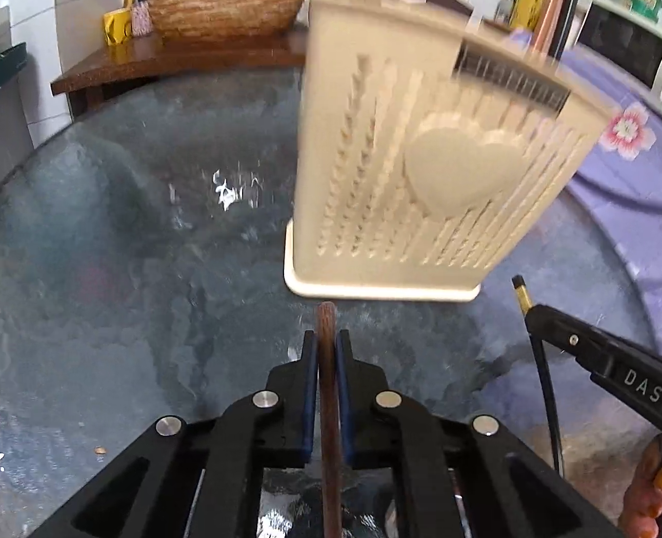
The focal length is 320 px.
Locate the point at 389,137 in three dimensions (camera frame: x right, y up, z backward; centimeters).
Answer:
(2.1, 4.7, -10.4)

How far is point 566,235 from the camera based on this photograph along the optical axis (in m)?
0.29

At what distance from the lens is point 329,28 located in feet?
0.23

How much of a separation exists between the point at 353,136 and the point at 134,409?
0.16 m

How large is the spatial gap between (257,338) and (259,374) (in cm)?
2.0

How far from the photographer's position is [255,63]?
0.51 metres

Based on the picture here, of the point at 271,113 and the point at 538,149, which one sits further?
the point at 271,113

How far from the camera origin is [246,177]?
9.73 inches

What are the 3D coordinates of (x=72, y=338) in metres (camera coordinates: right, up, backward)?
(-0.154, -0.043, -0.137)

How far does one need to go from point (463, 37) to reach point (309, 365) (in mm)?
115

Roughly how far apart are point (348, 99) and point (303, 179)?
42 millimetres

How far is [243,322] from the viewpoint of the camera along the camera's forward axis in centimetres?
16.9

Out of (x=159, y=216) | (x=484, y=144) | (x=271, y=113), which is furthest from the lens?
(x=271, y=113)

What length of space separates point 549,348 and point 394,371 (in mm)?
132

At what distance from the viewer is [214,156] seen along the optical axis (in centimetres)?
25.9

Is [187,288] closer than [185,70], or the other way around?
[187,288]

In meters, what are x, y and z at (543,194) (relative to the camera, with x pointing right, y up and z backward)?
(0.106, 0.036, -0.127)

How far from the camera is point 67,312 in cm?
14.6

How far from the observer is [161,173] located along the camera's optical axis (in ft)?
0.77

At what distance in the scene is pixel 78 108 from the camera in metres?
0.52

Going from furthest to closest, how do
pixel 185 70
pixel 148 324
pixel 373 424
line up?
pixel 185 70, pixel 148 324, pixel 373 424

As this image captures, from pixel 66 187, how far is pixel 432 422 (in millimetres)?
325

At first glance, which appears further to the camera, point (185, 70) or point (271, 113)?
point (185, 70)
